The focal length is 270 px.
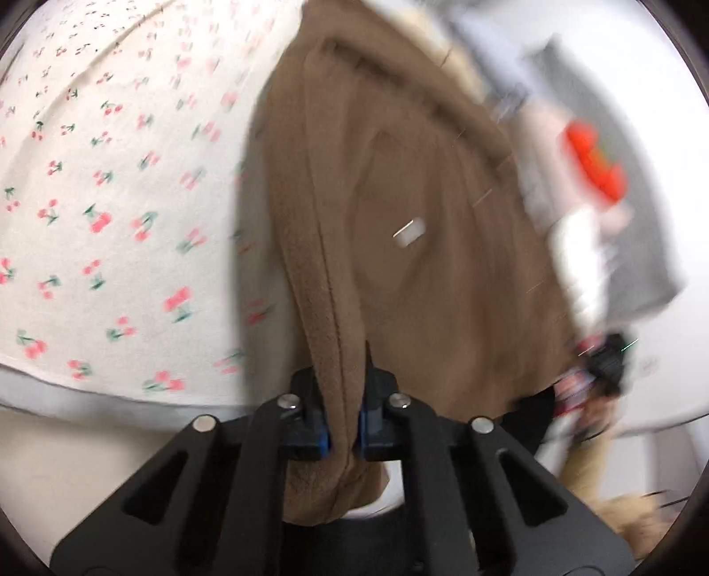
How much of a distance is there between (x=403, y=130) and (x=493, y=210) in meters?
0.160

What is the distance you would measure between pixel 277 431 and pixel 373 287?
0.140m

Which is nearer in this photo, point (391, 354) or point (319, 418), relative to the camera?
point (319, 418)

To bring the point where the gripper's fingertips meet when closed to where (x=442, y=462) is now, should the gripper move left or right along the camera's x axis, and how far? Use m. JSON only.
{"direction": "right", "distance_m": 0.024}

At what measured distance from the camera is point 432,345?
0.718ft

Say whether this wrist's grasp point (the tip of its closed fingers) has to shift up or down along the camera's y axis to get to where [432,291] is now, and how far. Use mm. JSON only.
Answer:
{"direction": "up", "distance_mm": 36}

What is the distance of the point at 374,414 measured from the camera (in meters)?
0.081

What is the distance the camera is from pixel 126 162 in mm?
110

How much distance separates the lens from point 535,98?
0.688 meters

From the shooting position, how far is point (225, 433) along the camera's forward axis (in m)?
0.068

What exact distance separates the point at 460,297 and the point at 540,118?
1036mm

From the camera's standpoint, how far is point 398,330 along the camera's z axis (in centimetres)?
20.4

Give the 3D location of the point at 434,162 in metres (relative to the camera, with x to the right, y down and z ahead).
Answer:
(0.092, -0.136, 0.255)

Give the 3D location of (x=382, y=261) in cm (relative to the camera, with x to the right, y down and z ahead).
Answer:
(2.6, -2.3, 20.1)

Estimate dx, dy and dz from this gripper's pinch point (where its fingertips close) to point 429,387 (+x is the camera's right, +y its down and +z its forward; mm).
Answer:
(68, 43, 80)

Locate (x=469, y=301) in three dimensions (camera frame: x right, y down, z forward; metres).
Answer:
(0.119, 0.009, 0.248)

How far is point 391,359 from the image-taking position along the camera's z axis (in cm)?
19.8

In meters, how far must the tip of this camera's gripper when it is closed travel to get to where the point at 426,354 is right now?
0.107

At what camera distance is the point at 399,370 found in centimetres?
19.8

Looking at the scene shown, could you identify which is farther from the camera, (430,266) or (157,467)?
(430,266)

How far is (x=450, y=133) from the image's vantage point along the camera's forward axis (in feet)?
0.952

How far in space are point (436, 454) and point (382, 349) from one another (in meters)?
0.136

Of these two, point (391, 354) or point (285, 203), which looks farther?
point (391, 354)

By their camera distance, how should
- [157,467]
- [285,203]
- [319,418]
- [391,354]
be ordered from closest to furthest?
[157,467] → [319,418] → [285,203] → [391,354]

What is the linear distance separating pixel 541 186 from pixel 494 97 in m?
0.401

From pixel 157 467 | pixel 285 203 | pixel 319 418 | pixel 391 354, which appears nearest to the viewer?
pixel 157 467

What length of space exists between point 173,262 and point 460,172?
302mm
